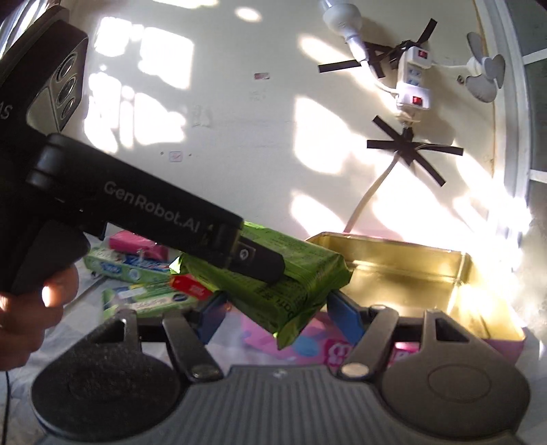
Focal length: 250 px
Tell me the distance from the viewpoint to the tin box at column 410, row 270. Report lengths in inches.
approx. 17.6 inches

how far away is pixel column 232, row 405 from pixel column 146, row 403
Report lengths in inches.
approx. 0.8 inches

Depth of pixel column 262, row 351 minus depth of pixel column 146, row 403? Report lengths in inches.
approx. 8.3 inches

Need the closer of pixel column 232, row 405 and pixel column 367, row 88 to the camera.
pixel column 232, row 405

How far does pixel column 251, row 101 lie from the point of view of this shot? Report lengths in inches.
approx. 18.4 inches

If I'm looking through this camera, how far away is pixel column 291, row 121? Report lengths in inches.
approx. 18.5 inches

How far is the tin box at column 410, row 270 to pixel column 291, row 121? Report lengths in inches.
approx. 14.8 inches

